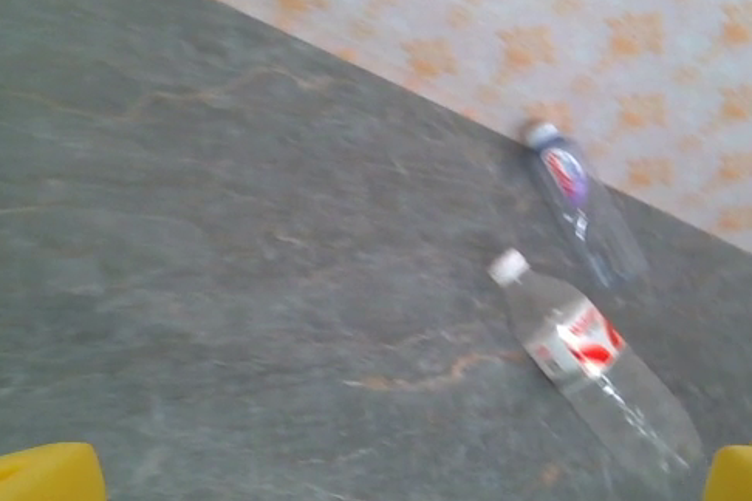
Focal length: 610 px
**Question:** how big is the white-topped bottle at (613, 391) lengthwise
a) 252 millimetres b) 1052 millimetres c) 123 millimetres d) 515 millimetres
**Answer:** a

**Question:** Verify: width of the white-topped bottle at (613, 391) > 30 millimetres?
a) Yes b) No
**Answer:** a

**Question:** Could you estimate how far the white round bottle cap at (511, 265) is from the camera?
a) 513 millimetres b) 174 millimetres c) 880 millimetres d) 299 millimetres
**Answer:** a

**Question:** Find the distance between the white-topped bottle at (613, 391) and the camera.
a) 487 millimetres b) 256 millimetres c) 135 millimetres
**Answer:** a

